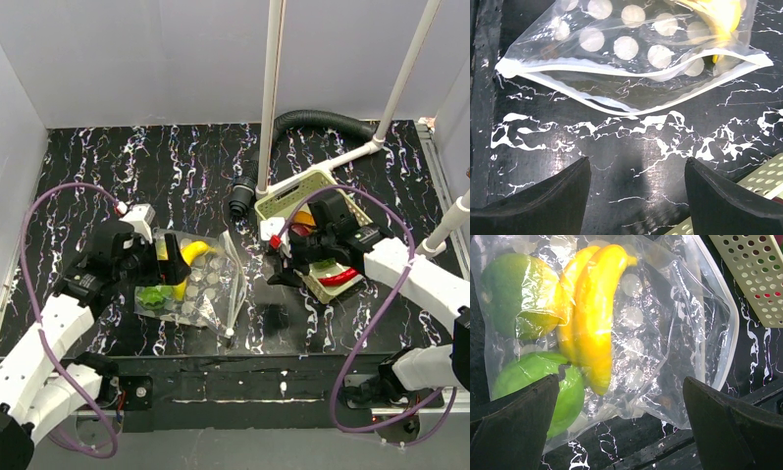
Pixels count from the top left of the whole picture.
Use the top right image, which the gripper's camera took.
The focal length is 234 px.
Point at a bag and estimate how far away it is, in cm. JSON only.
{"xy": [627, 48], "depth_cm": 27.7}
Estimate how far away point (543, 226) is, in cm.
7.6
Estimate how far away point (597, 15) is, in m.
0.28
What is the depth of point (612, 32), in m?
0.28
